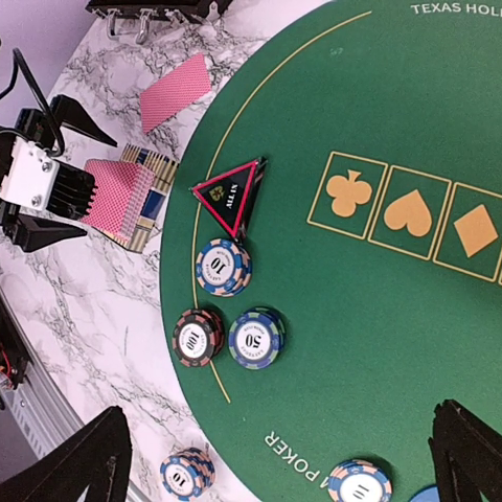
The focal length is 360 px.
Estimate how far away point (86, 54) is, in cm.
44.6
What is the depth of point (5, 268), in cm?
43.4
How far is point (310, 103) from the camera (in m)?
0.269
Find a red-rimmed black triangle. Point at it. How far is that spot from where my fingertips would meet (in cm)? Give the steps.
Where the fingertips would meet: pixel (283, 430), depth ≈ 9.4 cm
Red-rimmed black triangle: pixel (228, 196), depth ≈ 27.1 cm
Forward = object depth − fingertip depth = 27.1 − 9.4 = 17.7 cm
Right of the fingertips ≈ -4.0 cm
Down from the fingertips ≈ -9.2 cm
Straight-line distance = √(forward² + right² + down²) = √(17.7² + (-4.0)² + (-9.2)²) = 20.3 cm
